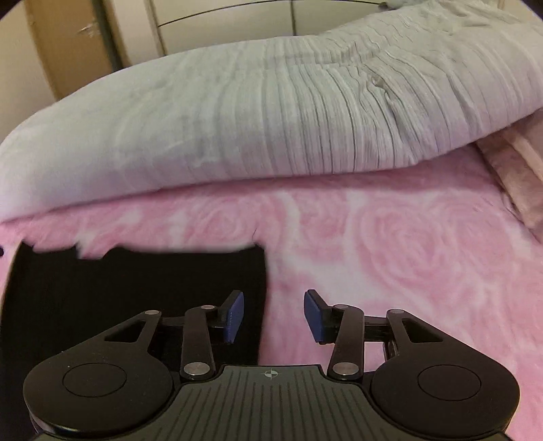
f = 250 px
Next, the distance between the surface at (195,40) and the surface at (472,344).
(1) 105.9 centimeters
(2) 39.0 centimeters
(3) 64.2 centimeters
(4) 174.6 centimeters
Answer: 4
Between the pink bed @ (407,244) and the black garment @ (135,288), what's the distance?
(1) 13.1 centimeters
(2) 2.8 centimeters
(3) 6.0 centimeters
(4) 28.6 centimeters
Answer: 4
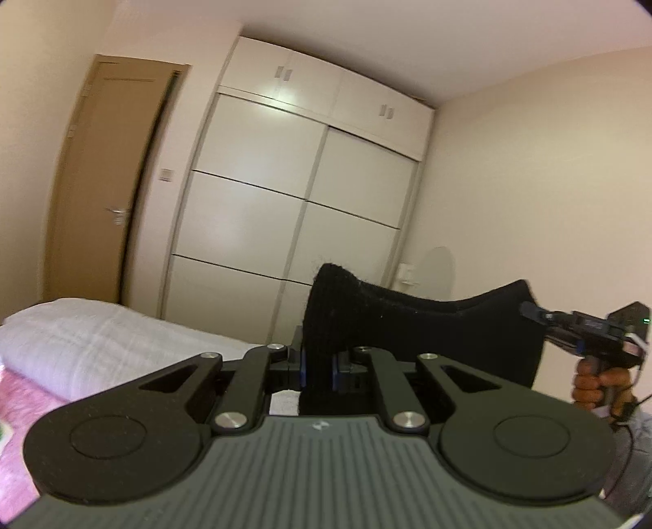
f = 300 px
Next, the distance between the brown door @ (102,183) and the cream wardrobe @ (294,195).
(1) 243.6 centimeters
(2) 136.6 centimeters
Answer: 2
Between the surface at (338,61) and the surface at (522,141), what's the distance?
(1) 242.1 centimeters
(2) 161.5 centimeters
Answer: 2
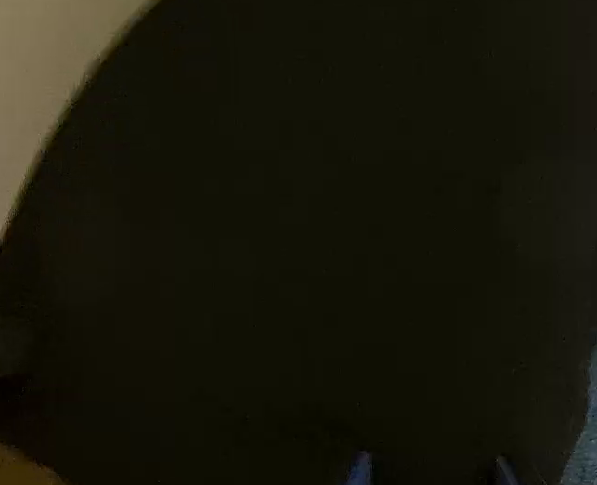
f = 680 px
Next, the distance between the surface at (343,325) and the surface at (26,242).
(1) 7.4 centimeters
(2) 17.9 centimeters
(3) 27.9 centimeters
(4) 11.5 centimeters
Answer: 4
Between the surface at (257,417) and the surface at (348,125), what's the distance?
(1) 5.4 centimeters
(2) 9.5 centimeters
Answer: 2
